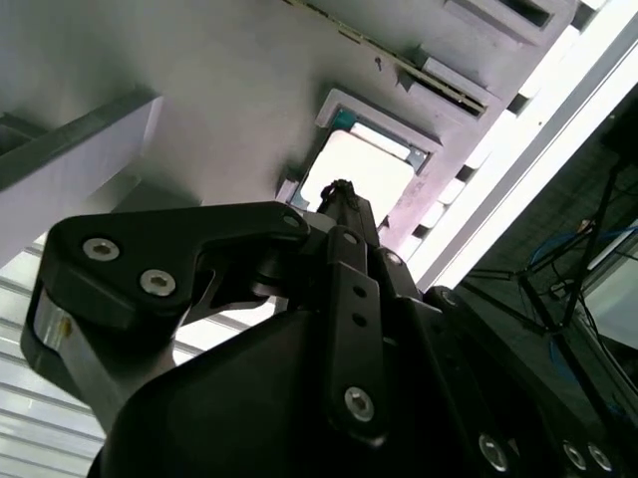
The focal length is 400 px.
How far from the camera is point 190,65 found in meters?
0.174

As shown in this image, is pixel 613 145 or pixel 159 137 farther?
pixel 613 145

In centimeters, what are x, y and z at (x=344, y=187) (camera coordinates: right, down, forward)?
(1.1, -2.0, 16.5)

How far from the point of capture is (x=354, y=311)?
3.45 inches

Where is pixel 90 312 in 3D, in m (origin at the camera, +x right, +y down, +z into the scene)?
(-0.042, 0.014, 0.071)

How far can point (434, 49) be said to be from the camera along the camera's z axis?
16.6 cm

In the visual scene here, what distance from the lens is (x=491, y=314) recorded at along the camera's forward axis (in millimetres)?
1342

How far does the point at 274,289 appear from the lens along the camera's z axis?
11.4 centimetres

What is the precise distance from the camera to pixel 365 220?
15.2 centimetres

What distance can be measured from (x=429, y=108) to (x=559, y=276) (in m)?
1.233

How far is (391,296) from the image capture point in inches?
4.36

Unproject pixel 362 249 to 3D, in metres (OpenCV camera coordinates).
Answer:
(0.014, 0.004, 0.123)

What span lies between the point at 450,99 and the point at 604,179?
117.9cm

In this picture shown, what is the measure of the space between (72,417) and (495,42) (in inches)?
16.18

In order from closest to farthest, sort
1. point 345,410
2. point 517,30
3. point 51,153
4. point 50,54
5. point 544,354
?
point 345,410 → point 51,153 → point 517,30 → point 50,54 → point 544,354

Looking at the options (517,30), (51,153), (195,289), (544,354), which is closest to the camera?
(195,289)

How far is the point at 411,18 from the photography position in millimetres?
160

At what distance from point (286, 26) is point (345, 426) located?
15.7cm

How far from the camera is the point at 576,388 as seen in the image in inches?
60.64

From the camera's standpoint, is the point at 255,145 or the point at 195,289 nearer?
the point at 195,289

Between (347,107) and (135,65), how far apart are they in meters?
0.097

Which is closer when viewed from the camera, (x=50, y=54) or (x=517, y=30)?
(x=517, y=30)
